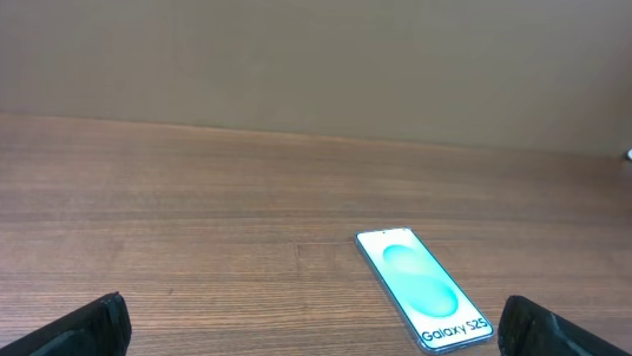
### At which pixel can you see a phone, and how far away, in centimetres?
425,287, 34.9 cm

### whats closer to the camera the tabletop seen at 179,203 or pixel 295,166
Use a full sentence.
From the camera's viewpoint, the closer of the tabletop seen at 179,203 and pixel 295,166 is the tabletop seen at 179,203.

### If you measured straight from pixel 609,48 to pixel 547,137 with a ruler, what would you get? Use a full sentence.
The vector from pixel 609,48 to pixel 547,137 has a length of 17.3 cm.

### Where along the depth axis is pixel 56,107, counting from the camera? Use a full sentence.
Measured from the camera, pixel 56,107 is 54.9 cm away.

